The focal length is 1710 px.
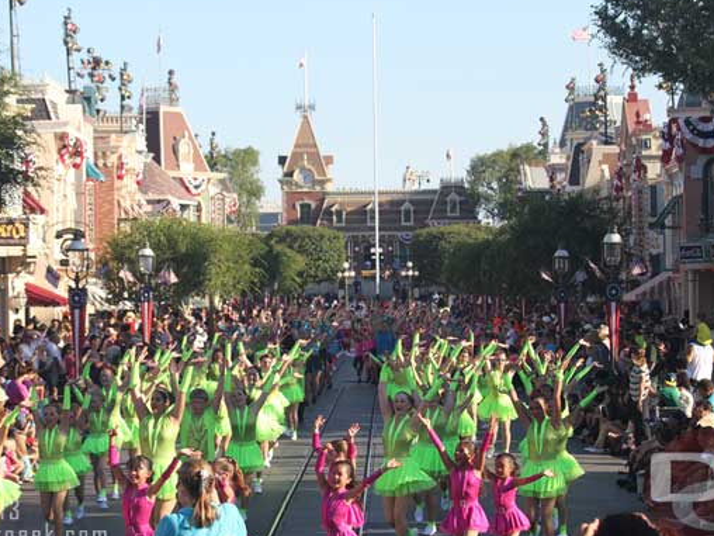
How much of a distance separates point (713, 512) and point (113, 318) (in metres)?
34.0

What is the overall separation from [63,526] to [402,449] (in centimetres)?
374

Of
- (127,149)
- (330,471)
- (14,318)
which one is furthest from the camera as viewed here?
(127,149)

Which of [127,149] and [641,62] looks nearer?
[641,62]

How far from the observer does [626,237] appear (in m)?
64.7

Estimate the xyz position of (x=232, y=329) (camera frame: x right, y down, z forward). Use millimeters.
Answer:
(-3138, 1560, 43118)

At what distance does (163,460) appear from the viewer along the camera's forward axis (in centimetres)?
1554

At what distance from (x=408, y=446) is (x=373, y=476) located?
9.08 feet

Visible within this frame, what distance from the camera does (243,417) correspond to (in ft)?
57.7

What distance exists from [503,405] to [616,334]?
7.85 m

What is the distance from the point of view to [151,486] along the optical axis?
12701 millimetres

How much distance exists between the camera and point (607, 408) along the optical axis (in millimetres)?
24312

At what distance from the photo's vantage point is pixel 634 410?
2314 centimetres

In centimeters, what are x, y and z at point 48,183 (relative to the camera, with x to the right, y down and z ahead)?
(-983, -269, 5443)

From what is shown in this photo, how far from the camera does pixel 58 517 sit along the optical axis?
15.8 meters

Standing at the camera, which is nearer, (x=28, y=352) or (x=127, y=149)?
(x=28, y=352)

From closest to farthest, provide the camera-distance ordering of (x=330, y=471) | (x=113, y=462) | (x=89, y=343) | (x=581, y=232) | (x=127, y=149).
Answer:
(x=330, y=471) < (x=113, y=462) < (x=89, y=343) < (x=581, y=232) < (x=127, y=149)

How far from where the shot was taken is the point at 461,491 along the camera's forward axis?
13.9 m

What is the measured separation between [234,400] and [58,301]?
112 ft

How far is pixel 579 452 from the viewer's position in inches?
964

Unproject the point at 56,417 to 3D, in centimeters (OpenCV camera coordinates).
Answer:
(-290, 144, 1654)

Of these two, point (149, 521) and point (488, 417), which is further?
point (488, 417)

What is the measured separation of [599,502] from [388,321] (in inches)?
827
